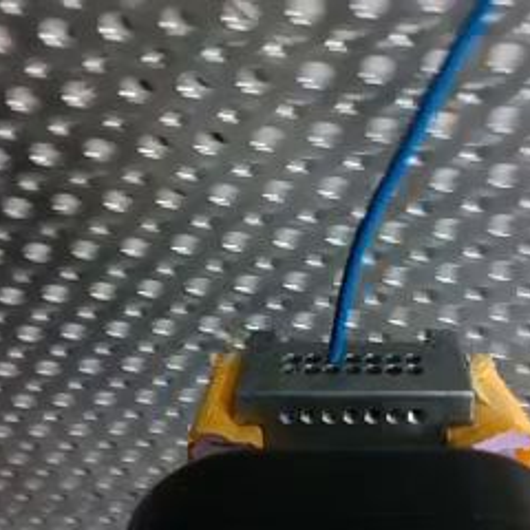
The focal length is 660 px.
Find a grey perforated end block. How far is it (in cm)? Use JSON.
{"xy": [380, 400], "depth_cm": 11.3}
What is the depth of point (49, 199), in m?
0.248
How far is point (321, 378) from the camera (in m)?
0.117
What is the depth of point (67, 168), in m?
0.239
